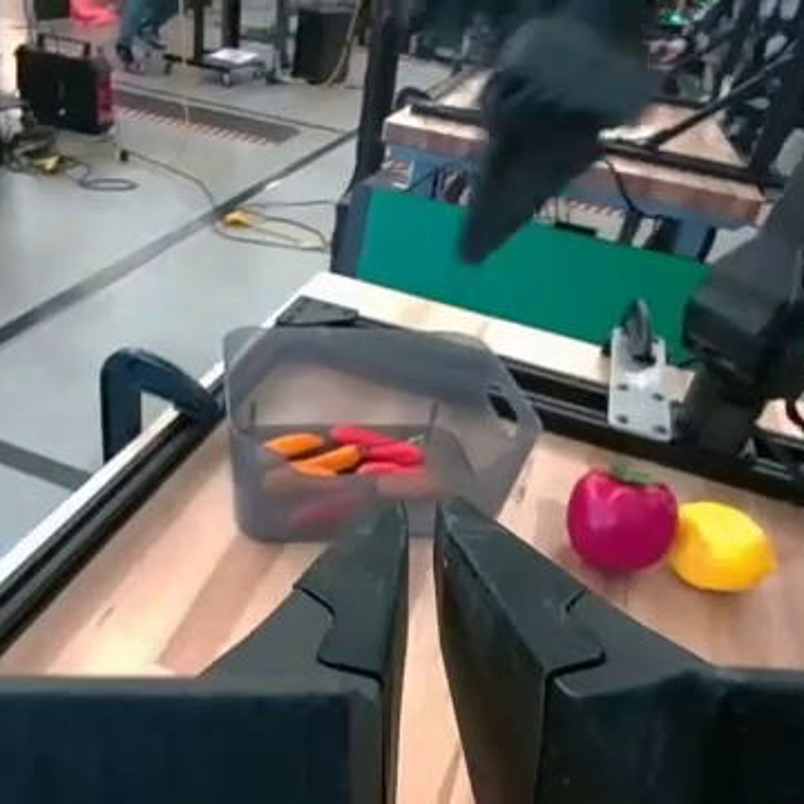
Question: i need the depth for the red fruit at [619, 505]
Reply in plain English.
Answer: The distance from the camera to the red fruit at [619, 505] comes out to 44.3 cm.

Question: Estimate the red fruit at [619, 505]'s real width, not how big it looks in the image. Reply in plain English.
Answer: The real-world width of the red fruit at [619, 505] is close to 6.4 cm.

Question: If you measured straight from the red fruit at [619, 505] to the yellow fruit at [724, 557] with a ruler, what would you get? Reply in plain English.
Answer: The straight-line distance between the red fruit at [619, 505] and the yellow fruit at [724, 557] is 7.4 cm.

